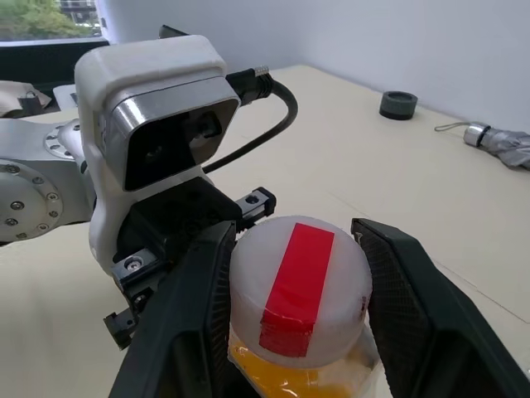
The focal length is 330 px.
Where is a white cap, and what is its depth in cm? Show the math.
Location: (301, 278)
Endpoints: (301, 216), (301, 367)
Size in the image = 367 − 216 = 151 px
Physical size ≈ 3.9 cm
Distance from the camera = focal length × physical size / size in the image = 330 × 3.9 / 151 = 8.5 cm
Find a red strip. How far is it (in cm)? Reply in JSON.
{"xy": [293, 302], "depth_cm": 7.5}
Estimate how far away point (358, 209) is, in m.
0.405
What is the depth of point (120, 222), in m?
0.158
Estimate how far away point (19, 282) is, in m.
0.315
